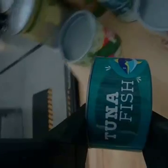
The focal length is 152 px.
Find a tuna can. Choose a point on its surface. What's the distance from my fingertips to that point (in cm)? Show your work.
Where the fingertips would meet: pixel (115, 112), depth ≈ 11.0 cm
Tuna can: pixel (119, 103), depth ≈ 7.6 cm
Forward = object depth - fingertip depth = 7.6 - 11.0 = -3.4 cm
Right of the fingertips ≈ -0.1 cm
Down from the fingertips ≈ -1.0 cm
Distance = sqrt(forward^2 + right^2 + down^2) = sqrt((-3.4)^2 + (-0.1)^2 + (-1.0)^2) = 3.5 cm
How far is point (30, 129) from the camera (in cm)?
217.4
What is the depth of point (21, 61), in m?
2.599
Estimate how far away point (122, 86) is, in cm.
7.8
